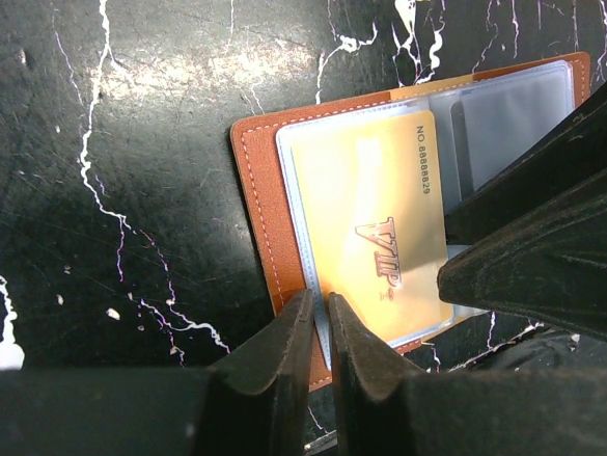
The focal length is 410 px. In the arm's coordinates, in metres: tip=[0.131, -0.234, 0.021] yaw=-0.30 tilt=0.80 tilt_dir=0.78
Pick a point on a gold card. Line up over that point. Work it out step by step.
Gold card: pixel (367, 176)
Spot straight below the gripper: (319, 302)
Offset right in the picture ≈ 0.016 m
Offset up in the picture ≈ 0.045 m
Picture right, in the arm's axes = (cos(yaw), sin(yaw)) = (cos(-0.30), sin(-0.30)) = (0.955, -0.296)
Picture up, in the arm's axes = (-sin(yaw), cos(yaw)) = (0.296, 0.955)
Move = offset right × picture right + offset up × picture up = 0.016 × (0.955, -0.296) + 0.045 × (0.296, 0.955) = (0.029, 0.038) m
Target = tip + move = (0.131, -0.234) + (0.029, 0.038) = (0.160, -0.196) m
Distance to move = √(0.029² + 0.038²) = 0.048 m
Lined up before moving (within 0.02 m)? 0.048 ≥ 0.02, so no
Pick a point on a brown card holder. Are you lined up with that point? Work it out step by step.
Brown card holder: pixel (252, 134)
Spot straight below the gripper: (319, 302)
Offset right in the picture ≈ -0.023 m
Offset up in the picture ≈ 0.058 m
Picture right, in the arm's axes = (cos(yaw), sin(yaw)) = (cos(-0.30), sin(-0.30)) = (0.955, -0.296)
Picture up, in the arm's axes = (-sin(yaw), cos(yaw)) = (0.296, 0.955)
Move = offset right × picture right + offset up × picture up = -0.023 × (0.955, -0.296) + 0.058 × (0.296, 0.955) = (-0.005, 0.062) m
Target = tip + move = (0.131, -0.234) + (-0.005, 0.062) = (0.126, -0.172) m
Distance to move = √((-0.005)² + 0.062²) = 0.062 m
Lined up (within 0.02 m)? 0.062 ≥ 0.02, so no
